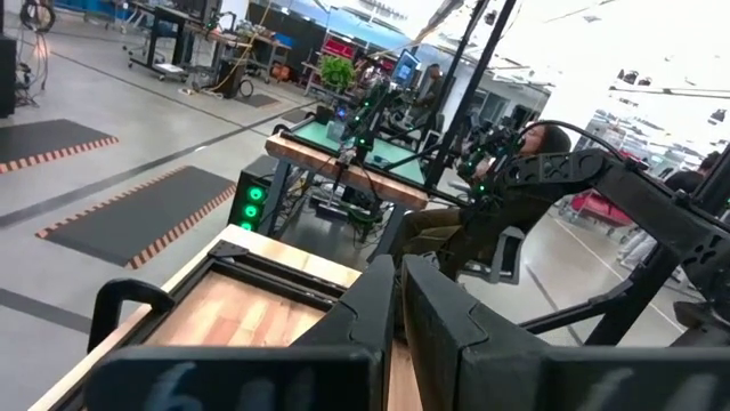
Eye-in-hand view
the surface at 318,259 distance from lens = 33 inches
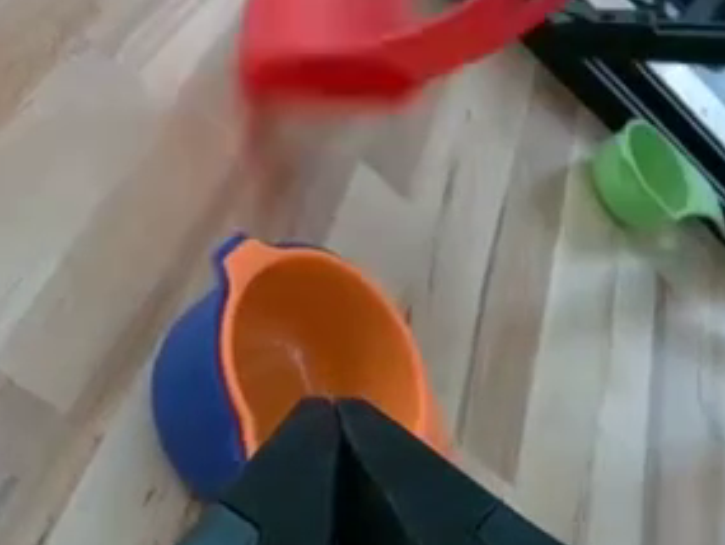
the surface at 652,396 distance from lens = 19 inches
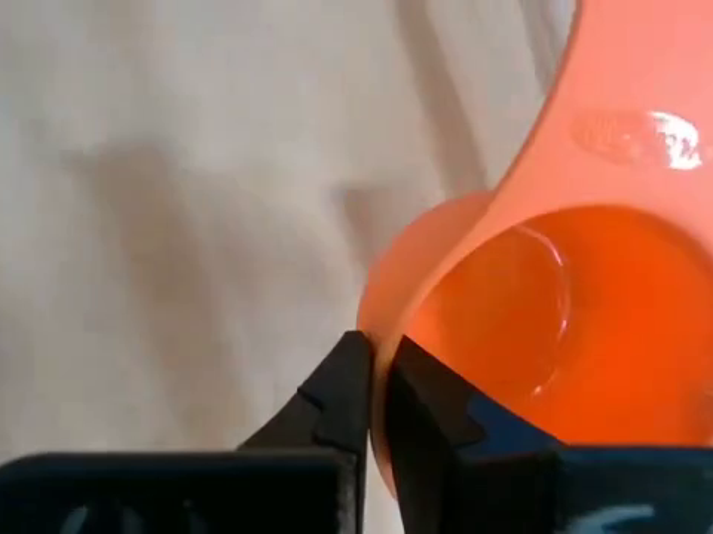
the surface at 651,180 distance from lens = 4 inches
